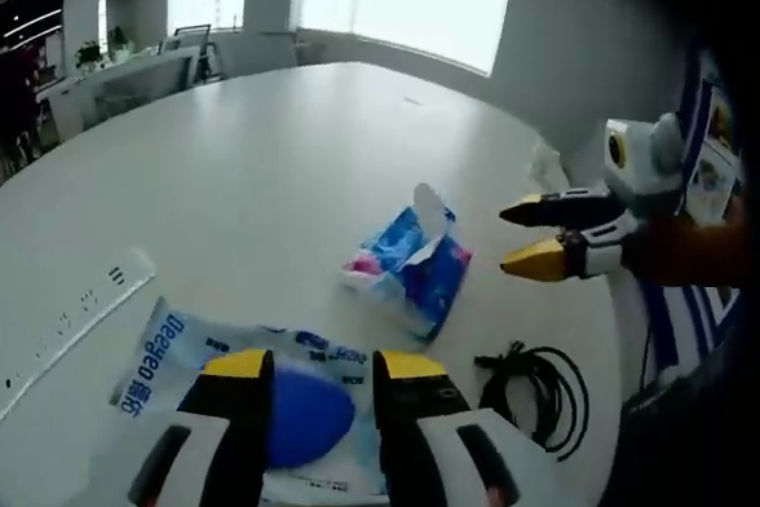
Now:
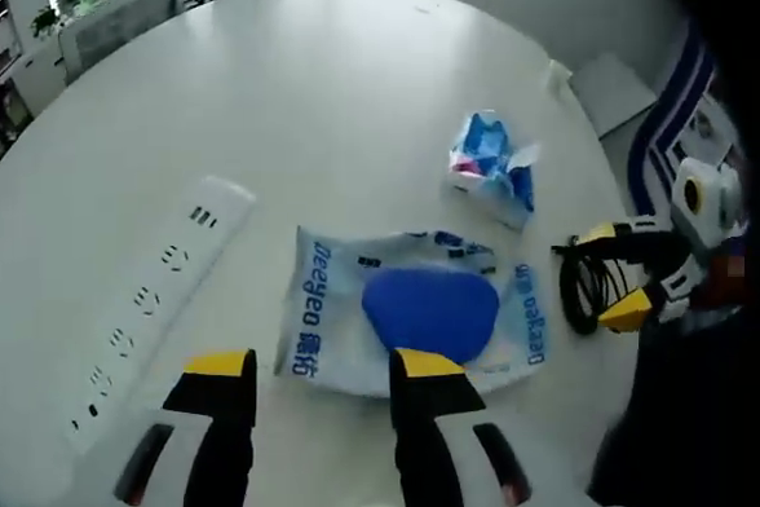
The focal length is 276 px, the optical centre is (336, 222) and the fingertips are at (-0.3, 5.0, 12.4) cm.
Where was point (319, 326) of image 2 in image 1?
[151, 381]
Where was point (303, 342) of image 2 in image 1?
[134, 387]
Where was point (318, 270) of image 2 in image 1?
[162, 337]
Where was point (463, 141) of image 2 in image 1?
[378, 237]
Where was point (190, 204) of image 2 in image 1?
[111, 265]
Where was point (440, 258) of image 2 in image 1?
[299, 357]
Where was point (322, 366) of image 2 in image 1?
[145, 413]
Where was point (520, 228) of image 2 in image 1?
[429, 338]
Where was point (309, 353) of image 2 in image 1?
[138, 399]
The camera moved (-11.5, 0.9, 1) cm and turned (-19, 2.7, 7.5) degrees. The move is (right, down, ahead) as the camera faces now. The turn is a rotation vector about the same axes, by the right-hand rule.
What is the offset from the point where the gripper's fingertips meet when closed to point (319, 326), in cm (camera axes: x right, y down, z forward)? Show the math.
Match in image 1: (151, 381)
Lens distortion: too large to triangulate
Estimated depth ≈ 16.5 cm
Right of the camera ≈ -1.1 cm
Down from the camera ≈ 6.5 cm
From the fingertips = (right, down, depth) - fingertips = (-1.1, 6.5, 16.5) - (-0.3, 5.0, 12.4) = (-0.8, 1.5, 4.1) cm
Would the fingertips close on that exact spot? no
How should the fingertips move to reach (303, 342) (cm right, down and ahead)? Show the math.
Match in image 1: (134, 387)
Lens distortion: too large to triangulate
Estimated depth ≈ 15.8 cm
Right of the camera ≈ -2.1 cm
Down from the camera ≈ 7.4 cm
From the fingertips = (right, down, depth) - fingertips = (-2.1, 7.4, 15.8) - (-0.3, 5.0, 12.4) = (-1.8, 2.4, 3.4) cm
Would the fingertips close on that exact spot? no
